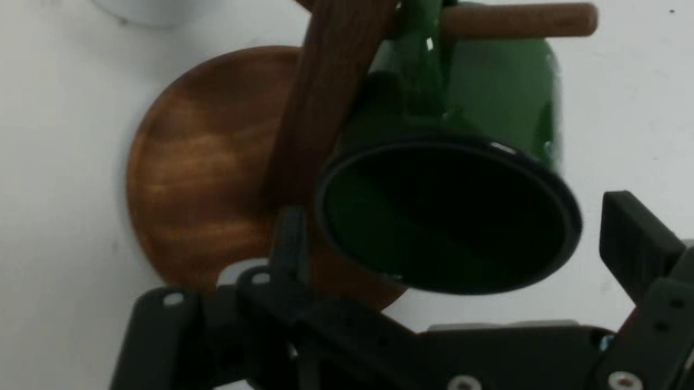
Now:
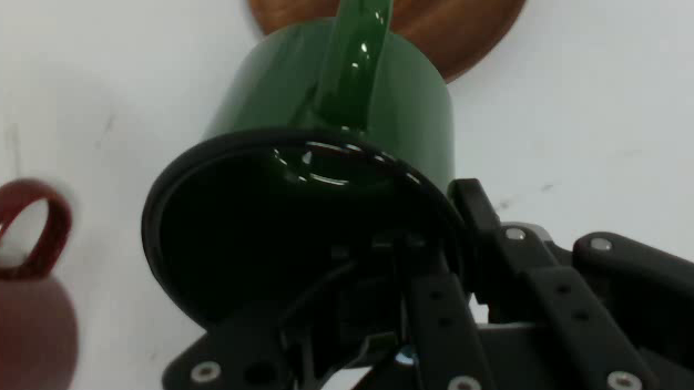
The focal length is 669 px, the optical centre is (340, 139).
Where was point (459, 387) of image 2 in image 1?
on the gripper
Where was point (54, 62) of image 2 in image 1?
out of view
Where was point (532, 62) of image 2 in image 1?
hidden
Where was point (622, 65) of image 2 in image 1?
hidden
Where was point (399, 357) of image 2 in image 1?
on the gripper
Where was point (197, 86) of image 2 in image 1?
[55, 184]
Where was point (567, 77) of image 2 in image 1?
hidden
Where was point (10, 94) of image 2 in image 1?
out of view
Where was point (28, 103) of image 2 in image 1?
out of view
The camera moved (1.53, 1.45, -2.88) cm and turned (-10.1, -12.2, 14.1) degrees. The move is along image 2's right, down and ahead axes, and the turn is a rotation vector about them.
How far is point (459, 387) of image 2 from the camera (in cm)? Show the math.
Same point in image 1: it moves with the camera, so can't triangulate
Depth ≈ 9.4 cm
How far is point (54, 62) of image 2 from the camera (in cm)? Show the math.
Same point in image 1: out of view, so can't triangulate
Depth ≈ 34.3 cm
